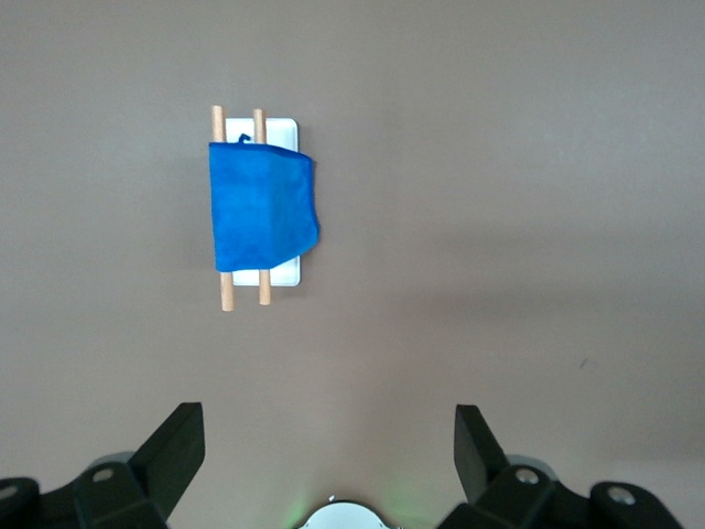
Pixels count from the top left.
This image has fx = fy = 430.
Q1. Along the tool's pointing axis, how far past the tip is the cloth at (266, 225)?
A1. 37.0 cm

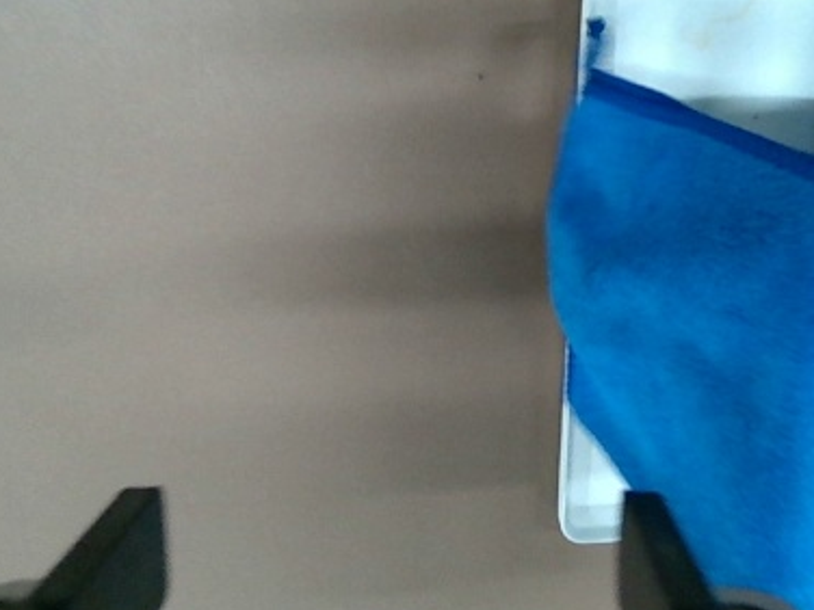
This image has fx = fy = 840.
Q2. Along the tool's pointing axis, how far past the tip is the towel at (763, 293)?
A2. 5.8 cm

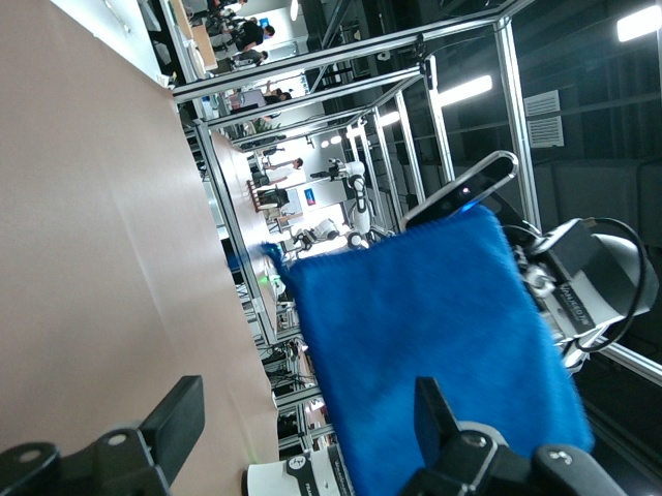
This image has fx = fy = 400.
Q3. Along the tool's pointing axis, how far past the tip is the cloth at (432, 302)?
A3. 4.5 cm

